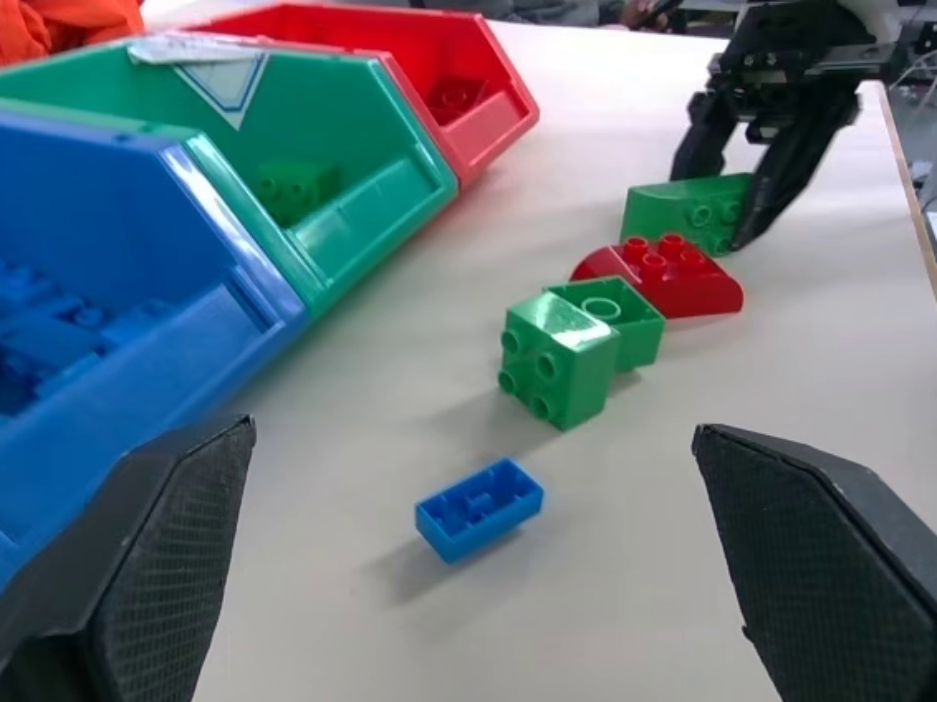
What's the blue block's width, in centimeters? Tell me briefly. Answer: Probably around 1.8 centimetres.
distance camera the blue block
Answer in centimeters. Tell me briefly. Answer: Its depth is about 17.2 centimetres.
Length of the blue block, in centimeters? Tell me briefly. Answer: 3.3 centimetres.
